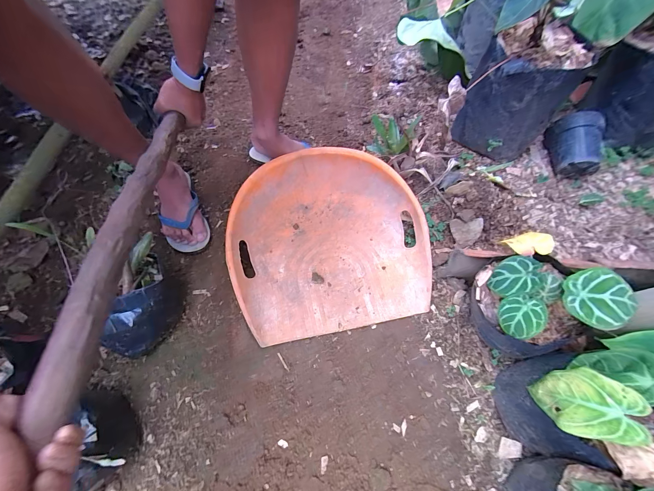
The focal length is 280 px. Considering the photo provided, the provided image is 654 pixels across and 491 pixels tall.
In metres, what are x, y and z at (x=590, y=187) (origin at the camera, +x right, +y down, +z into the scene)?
(0.673, -0.149, 0.705)

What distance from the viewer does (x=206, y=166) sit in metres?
0.790

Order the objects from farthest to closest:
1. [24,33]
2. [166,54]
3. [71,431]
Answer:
[166,54], [24,33], [71,431]

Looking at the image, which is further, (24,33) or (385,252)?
(385,252)

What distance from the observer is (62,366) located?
0.798 feet

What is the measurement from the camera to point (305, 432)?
512 millimetres

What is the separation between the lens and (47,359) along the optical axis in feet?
0.797

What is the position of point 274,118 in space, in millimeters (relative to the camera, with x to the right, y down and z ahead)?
(-131, -314, 683)

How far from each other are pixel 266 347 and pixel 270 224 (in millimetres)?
287

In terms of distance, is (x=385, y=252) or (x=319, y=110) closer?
(x=385, y=252)

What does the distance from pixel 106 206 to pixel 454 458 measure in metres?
0.979

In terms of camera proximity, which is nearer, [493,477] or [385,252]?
[493,477]

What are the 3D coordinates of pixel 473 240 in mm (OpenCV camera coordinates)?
(327, -10, 616)

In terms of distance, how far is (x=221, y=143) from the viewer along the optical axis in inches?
32.71

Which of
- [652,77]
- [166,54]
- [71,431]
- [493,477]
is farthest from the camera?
[166,54]

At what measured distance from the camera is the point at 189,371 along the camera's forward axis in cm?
53.7

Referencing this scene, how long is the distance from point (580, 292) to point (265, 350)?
535 mm

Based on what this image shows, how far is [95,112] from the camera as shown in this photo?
1.459 feet

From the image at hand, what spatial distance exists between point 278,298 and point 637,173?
940mm

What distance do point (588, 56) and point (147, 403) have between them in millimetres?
1142

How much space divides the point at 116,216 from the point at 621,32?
0.992 m

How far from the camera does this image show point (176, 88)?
534 millimetres

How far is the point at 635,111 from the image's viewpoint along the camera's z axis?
2.198 feet
